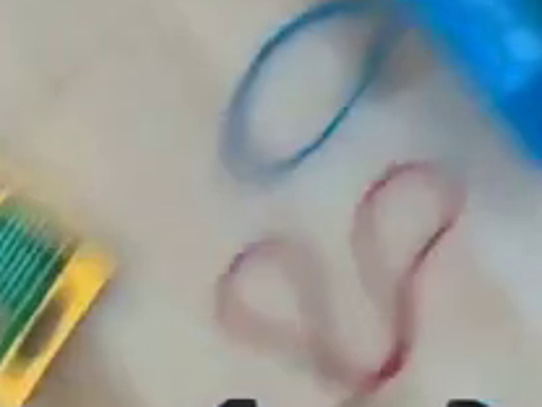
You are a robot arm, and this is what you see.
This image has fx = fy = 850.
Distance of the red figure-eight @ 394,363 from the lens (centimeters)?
Depth: 30.6cm.

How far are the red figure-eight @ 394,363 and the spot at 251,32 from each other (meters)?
Roughly 0.132m in a straight line.

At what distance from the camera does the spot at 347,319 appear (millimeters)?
It's roughly 309mm from the lens.

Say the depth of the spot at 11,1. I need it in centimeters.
Depth: 32.7cm.

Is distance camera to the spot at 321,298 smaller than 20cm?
No.

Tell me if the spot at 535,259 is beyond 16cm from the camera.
Yes.

